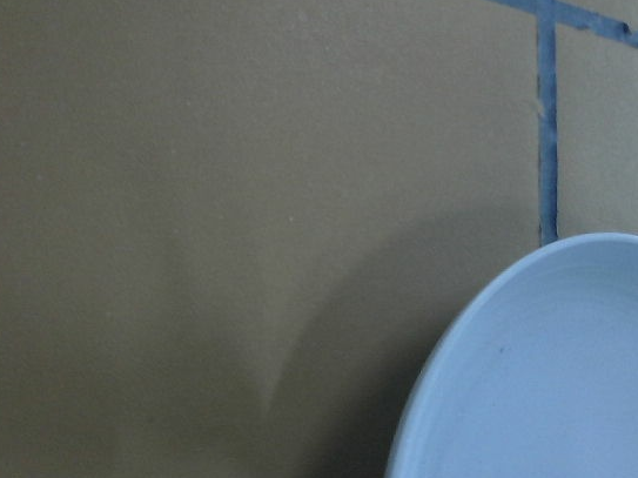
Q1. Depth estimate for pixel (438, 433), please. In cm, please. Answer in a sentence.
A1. From the viewpoint of this photo, pixel (438, 433) is 17.1 cm away.

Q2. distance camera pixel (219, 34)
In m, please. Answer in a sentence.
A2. Pixel (219, 34) has a depth from the camera of 0.173 m.

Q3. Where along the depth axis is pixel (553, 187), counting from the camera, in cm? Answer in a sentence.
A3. Looking through the camera, pixel (553, 187) is about 22.0 cm away.

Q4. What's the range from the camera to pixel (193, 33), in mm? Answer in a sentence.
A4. Relative to the camera, pixel (193, 33) sits at a depth of 171 mm.

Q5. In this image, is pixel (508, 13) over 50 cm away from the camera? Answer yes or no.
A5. No.

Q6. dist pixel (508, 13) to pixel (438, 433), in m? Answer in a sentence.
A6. The Euclidean distance from pixel (508, 13) to pixel (438, 433) measures 0.164 m.

